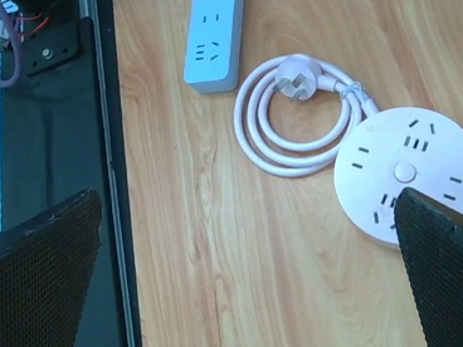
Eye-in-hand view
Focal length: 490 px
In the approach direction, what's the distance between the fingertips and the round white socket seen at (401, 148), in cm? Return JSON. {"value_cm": 13.8}
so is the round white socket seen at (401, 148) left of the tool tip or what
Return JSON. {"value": false}
